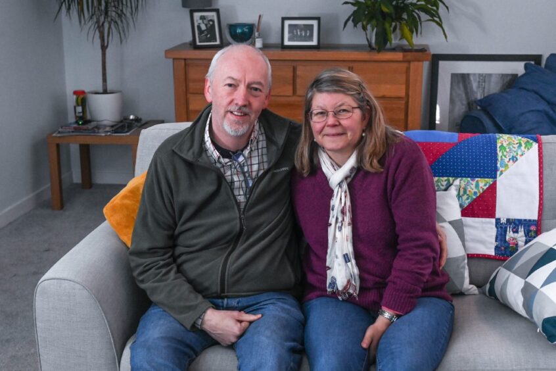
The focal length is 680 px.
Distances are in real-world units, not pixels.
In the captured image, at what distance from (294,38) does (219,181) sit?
240 cm

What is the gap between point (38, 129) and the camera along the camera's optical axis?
13.8 ft

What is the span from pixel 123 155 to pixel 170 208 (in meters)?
2.92

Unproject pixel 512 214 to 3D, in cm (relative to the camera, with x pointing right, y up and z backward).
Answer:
(69, -8, -203)

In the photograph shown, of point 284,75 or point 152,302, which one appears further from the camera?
point 284,75

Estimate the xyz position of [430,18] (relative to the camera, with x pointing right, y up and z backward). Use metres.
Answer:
(0.94, 1.03, -4.21)

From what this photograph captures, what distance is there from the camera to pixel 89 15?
4.36 metres

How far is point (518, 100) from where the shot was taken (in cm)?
372

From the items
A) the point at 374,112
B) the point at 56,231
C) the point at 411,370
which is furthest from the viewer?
the point at 56,231

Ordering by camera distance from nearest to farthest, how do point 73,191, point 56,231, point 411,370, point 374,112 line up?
point 411,370 → point 374,112 → point 56,231 → point 73,191

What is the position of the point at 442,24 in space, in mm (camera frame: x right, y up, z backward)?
(1019, 994, -4227)

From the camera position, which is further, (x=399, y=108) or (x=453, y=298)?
(x=399, y=108)

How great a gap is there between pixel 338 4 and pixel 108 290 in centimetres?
300

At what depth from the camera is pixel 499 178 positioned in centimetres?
203

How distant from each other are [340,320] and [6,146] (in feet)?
9.10

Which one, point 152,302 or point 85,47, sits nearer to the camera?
point 152,302

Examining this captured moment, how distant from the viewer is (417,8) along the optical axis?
3809mm

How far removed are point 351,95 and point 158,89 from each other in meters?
2.95

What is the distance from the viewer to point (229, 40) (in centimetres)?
409

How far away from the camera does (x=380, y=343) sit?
1.64m

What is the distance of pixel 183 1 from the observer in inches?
164

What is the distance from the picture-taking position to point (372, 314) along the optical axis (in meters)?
1.80

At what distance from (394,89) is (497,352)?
2374 millimetres
